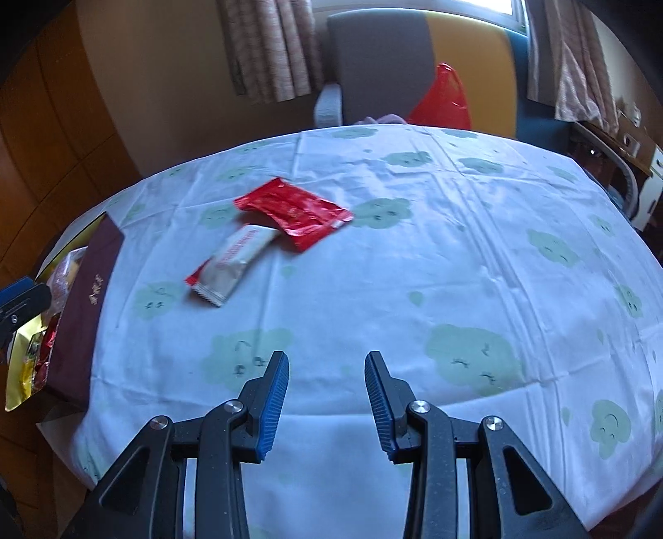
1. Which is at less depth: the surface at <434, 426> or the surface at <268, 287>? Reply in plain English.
That's the surface at <434, 426>.
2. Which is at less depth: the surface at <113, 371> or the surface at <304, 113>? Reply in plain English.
That's the surface at <113, 371>.
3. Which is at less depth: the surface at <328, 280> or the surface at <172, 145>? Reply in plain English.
That's the surface at <328, 280>.
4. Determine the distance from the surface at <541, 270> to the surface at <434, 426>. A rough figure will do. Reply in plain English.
It comes to 0.19 m.
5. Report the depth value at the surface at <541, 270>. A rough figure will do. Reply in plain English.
Estimated at 0.16 m.
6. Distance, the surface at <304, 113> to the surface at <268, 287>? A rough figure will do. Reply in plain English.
Close to 1.25 m.
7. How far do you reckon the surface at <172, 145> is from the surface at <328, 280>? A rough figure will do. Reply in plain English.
My estimate is 1.67 m.
